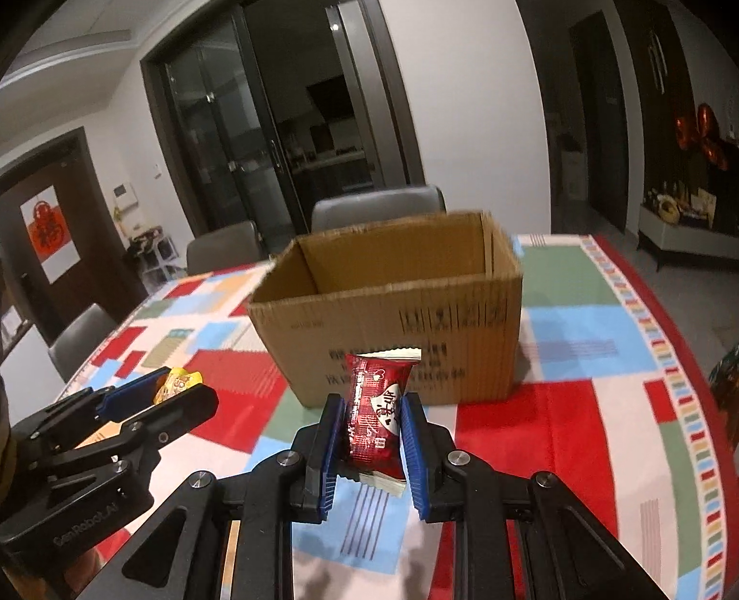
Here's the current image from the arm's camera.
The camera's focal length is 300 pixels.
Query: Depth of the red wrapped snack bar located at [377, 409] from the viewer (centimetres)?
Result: Roughly 11.1 cm
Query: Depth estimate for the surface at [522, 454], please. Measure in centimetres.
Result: Roughly 21.6 cm
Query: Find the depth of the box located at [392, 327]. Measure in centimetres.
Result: Roughly 23.0 cm
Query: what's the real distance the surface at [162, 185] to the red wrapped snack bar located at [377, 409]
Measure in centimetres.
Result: Roughly 226.7 cm
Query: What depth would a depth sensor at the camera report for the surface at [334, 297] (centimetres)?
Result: Roughly 22.3 cm
